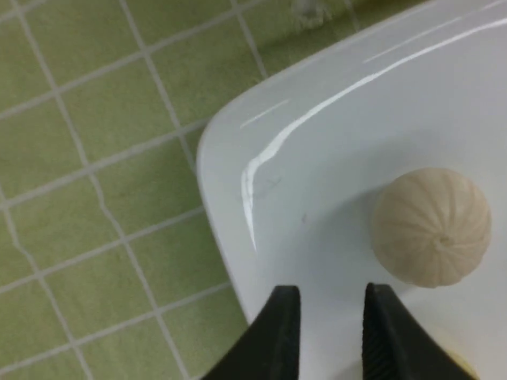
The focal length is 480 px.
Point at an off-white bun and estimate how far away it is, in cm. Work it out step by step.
Position in the image: (430, 225)
Edges: (371, 227), (490, 227)
Apparent span = 490 - 371 = 119 px
Real span ≈ 5.1 cm
Depth = focal length · real span / apparent span = 480 · 5.1 / 119 = 20.6 cm
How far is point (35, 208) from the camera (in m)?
0.244
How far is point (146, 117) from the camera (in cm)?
23.6
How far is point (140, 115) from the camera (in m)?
0.236
